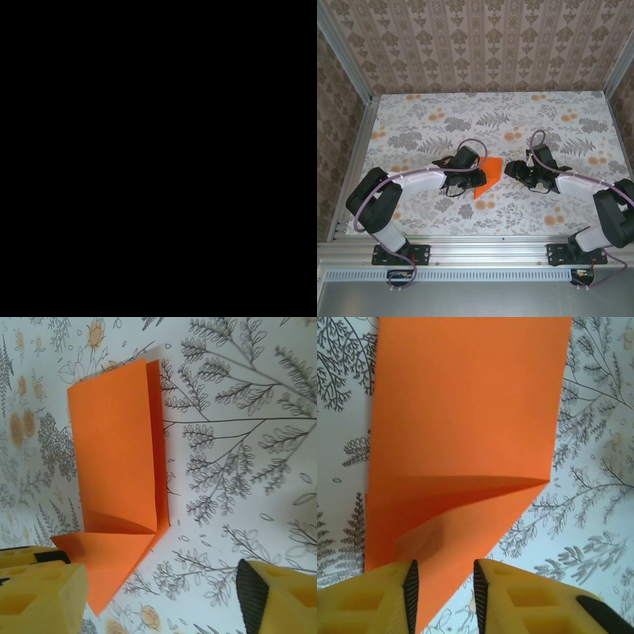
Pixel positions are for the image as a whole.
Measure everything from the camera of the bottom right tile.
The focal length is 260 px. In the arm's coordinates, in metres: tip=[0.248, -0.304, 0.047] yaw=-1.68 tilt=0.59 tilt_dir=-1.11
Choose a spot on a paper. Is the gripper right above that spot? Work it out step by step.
Paper: at (466, 416)
Spot straight below the gripper: (415, 542)
Error right in the picture: about 0.027 m
Error up in the picture: about 0.057 m
Picture right, in the arm's axes = (cos(yaw), sin(yaw)) = (cos(-1.68), sin(-1.68)) = (-0.109, -0.994)
Picture up, in the arm's axes = (-sin(yaw), cos(yaw)) = (0.994, -0.109)
Move = error right * picture right + error up * picture up = 0.027 * (-0.109, -0.994) + 0.057 * (0.994, -0.109) = (0.054, -0.033) m
Target = tip + move = (0.248, -0.304) + (0.054, -0.033) = (0.302, -0.337) m
Length of the move = sqrt(0.054^2 + (-0.033)^2) = 0.063 m
Lined up (within 0.02 m)? 0.063 >= 0.02, so no
